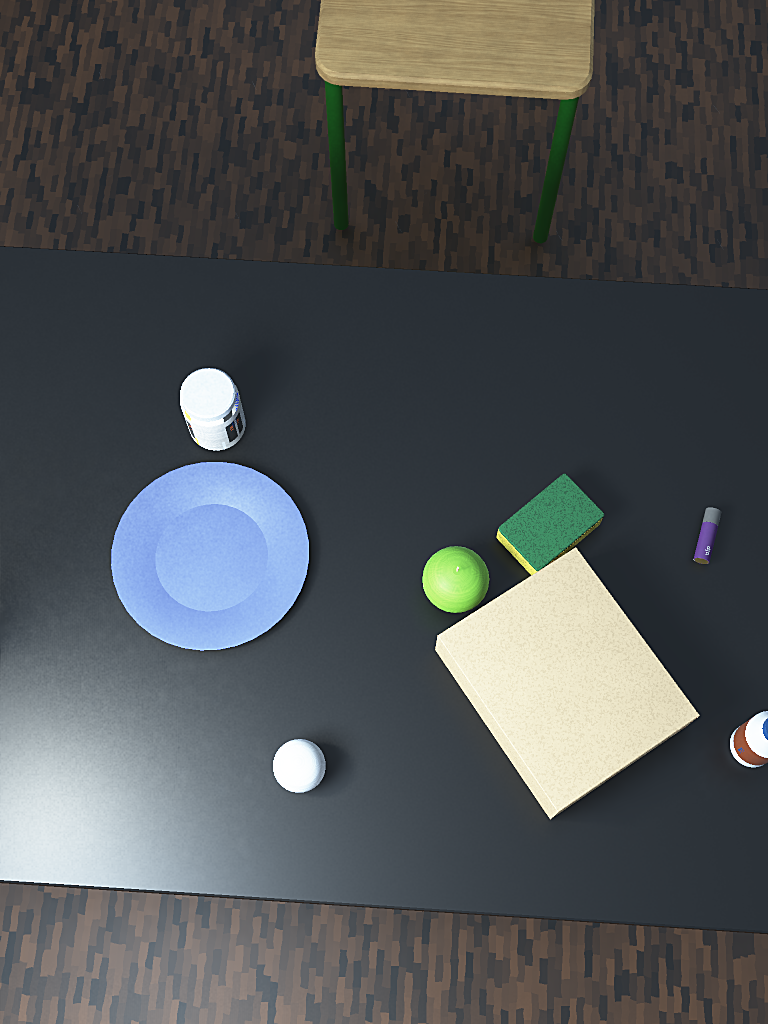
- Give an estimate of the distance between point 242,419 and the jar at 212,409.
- Approx. 0.07 m
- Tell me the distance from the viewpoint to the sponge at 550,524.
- Approx. 1.49 m
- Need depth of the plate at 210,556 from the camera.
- Approx. 1.50 m
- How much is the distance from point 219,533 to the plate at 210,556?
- Approx. 0.03 m
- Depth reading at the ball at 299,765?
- Approx. 1.37 m
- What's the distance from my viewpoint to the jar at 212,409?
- Approx. 1.46 m
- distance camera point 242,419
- Approx. 1.53 m
